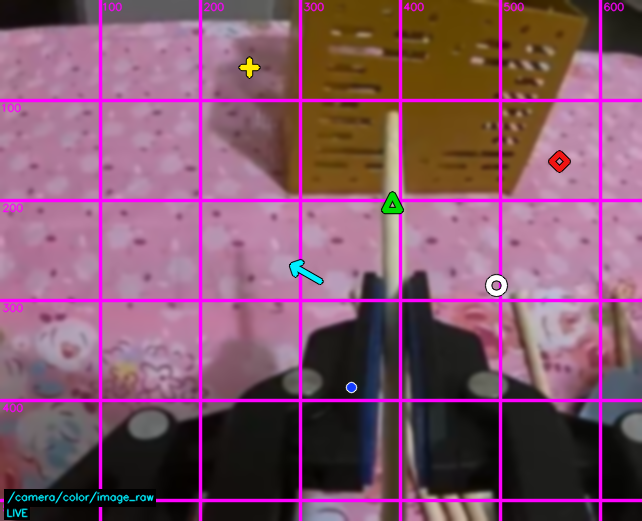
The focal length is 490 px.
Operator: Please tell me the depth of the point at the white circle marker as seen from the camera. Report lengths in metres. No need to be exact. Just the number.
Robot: 0.26
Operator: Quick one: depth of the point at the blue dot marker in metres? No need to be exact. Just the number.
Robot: 0.08
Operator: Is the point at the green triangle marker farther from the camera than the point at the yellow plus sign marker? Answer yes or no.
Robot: No.
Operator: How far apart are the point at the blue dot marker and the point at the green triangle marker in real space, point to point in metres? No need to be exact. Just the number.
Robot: 0.06
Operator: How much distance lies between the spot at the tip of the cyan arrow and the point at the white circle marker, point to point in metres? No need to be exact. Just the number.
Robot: 0.11
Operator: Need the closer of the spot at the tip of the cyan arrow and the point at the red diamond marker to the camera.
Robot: spot at the tip of the cyan arrow
